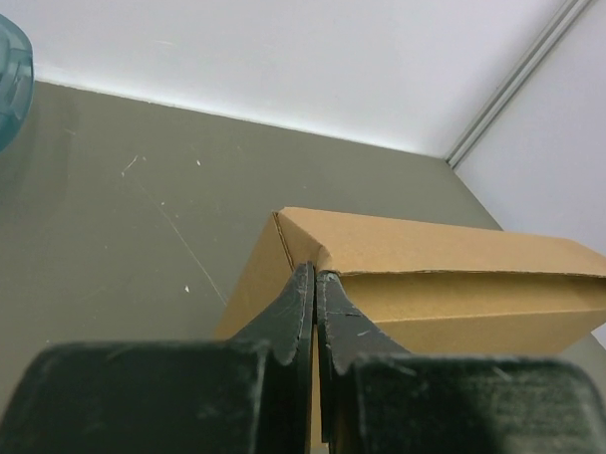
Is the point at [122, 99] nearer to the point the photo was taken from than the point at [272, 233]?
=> no
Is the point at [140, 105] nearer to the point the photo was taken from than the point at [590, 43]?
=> yes
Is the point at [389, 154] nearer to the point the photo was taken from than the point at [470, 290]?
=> no
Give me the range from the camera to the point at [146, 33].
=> 19.2 in
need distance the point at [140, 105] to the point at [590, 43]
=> 28.9 in
